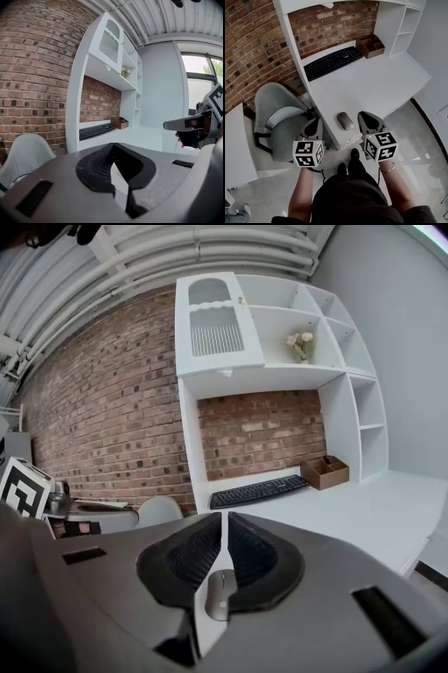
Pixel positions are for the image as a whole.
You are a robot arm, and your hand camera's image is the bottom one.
How far back from the lens is pixel <144, 520>? 62 centimeters, roughly.
Between pixel <275, 369> and pixel <323, 360>, which is further from where the shot was taken? Pixel <323, 360> is farther.
Determine the distance from pixel <323, 360> to pixel <144, 520>. approx 128 centimeters
how far is it pixel <127, 359> to pixel <140, 522> It's about 106 centimeters.
From the viewpoint of this shot, is pixel <140, 522> under 30 centimeters away? no
Determine whether pixel <323, 533> is positioned farther from the camera than pixel <127, 359>. no
